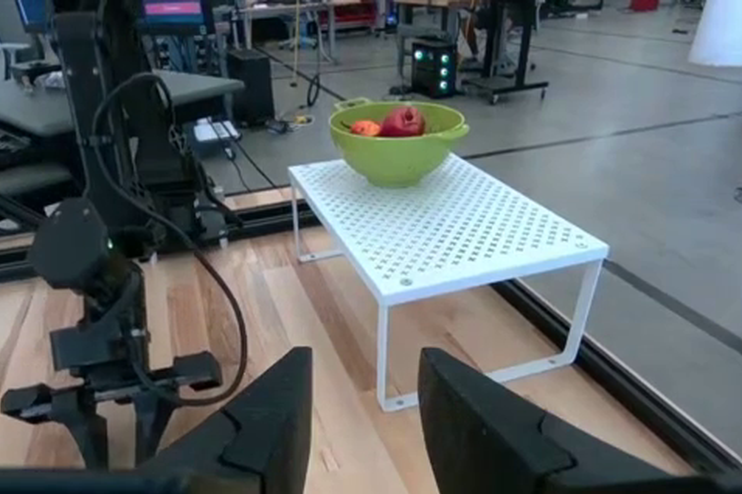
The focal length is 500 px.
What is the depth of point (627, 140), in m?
3.87
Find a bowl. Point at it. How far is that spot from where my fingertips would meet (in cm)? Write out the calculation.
Where the fingertips would meet: pixel (370, 366), depth ≈ 10.9 cm
Bowl: pixel (391, 160), depth ≈ 52.9 cm
Forward = object depth - fingertip depth = 52.9 - 10.9 = 42.0 cm
Right of the fingertips ≈ 6.3 cm
Down from the fingertips ≈ -14.4 cm
Total distance = √(forward² + right² + down²) = √(42.0² + 6.3² + (-14.4)²) = 44.8 cm
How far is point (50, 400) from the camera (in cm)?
42.4
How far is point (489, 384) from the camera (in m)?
0.08
